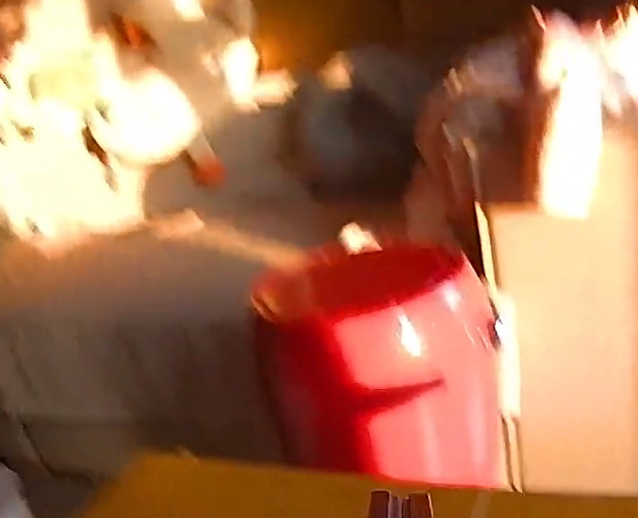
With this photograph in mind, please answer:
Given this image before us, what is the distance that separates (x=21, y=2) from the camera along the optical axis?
2.070 meters

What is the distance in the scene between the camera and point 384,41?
61.38 inches

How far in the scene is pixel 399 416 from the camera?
2.022ft

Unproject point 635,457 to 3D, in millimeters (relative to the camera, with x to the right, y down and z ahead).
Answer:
(422, 260, 844)

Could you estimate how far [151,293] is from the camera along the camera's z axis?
1.159 metres

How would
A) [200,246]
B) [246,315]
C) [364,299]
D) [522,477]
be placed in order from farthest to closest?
1. [200,246]
2. [246,315]
3. [522,477]
4. [364,299]

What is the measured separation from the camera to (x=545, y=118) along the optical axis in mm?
720

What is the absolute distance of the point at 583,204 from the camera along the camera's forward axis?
0.740 meters

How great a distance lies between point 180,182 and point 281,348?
1.134 metres

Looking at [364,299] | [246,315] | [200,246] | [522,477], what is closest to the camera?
[364,299]

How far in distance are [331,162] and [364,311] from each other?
2.783 feet

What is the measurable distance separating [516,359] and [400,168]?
2.081 feet

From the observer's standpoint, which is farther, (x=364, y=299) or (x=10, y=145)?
(x=10, y=145)

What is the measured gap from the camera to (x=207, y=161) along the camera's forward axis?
5.439ft

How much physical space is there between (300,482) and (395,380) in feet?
0.660

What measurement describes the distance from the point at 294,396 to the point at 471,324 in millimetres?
181

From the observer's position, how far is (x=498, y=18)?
146.6cm

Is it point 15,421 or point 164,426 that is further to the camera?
point 15,421

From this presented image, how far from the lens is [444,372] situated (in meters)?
0.631

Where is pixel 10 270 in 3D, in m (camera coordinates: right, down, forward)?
(-0.741, 0.011, 1.575)

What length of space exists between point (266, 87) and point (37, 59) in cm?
98.4

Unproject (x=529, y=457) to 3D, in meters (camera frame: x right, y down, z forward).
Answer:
(0.275, 0.258, 0.866)

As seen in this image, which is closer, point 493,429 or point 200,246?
point 493,429
